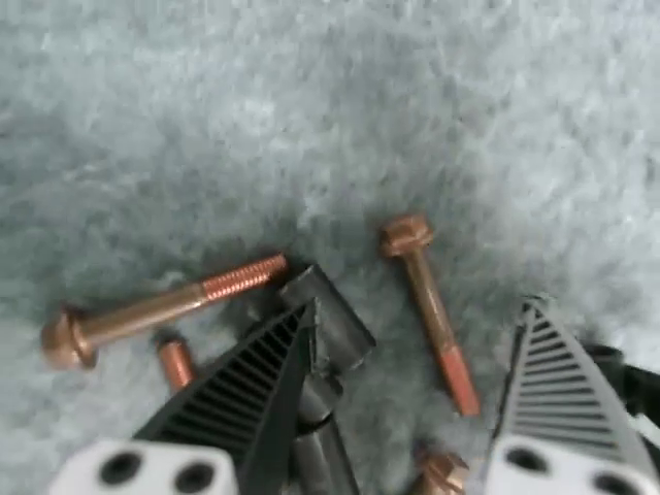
What is the direct line distance between the black sleeve seen at (327, 316) and the spot at pixel (64, 176)?
A. 25 centimetres
B. 6 centimetres
C. 15 centimetres
D. 9 centimetres
D
What is the direct line distance between the spot at pixel (326, 171) and the spot at pixel (421, 165)?
A. 3 centimetres
B. 14 centimetres
C. 2 centimetres
D. 7 centimetres
A
What is the direct line distance between the spot at pixel (99, 138) and the spot at pixel (138, 190) in centimeters? No need to be exact.
2 centimetres.
Which sits further from the lens, the spot at pixel (535, 231) or the black sleeve seen at (327, 316)?
A. the spot at pixel (535, 231)
B. the black sleeve seen at (327, 316)
A
whether the spot at pixel (99, 138) is farther from the viewer than the spot at pixel (505, 257)
A. No
B. Yes
A
How far does the camera sit from the spot at pixel (326, 171)?
A. 2 centimetres
B. 7 centimetres
C. 3 centimetres
D. 16 centimetres
D
